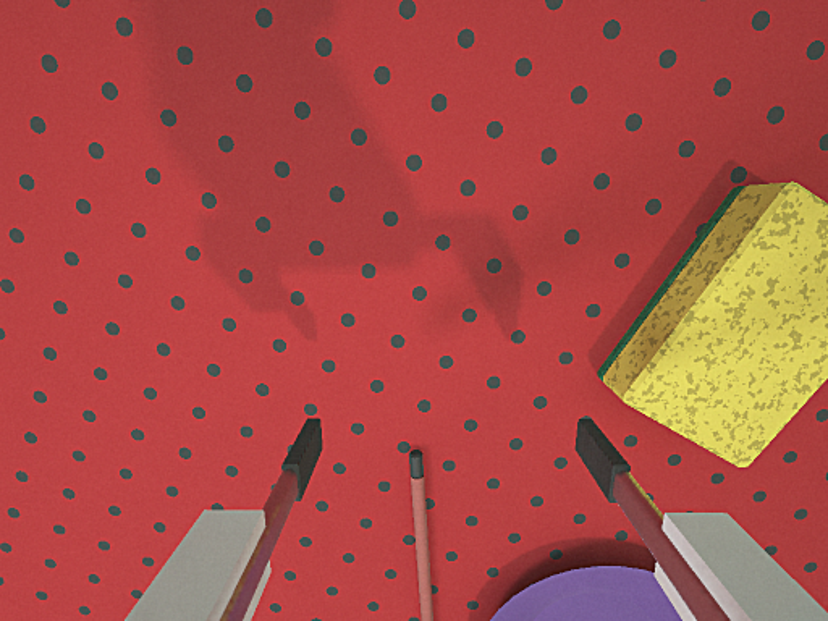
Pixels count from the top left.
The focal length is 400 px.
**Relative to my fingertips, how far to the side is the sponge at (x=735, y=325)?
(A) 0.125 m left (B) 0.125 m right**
B

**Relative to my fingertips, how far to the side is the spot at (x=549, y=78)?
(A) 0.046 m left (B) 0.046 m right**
B

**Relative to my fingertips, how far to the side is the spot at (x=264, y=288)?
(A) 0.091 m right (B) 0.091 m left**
B

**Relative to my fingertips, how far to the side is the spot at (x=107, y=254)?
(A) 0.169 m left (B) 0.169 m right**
A

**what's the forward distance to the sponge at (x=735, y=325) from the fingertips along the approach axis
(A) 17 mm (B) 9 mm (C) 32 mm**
C

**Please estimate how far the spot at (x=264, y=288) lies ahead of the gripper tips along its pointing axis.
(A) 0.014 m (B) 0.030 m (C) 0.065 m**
C

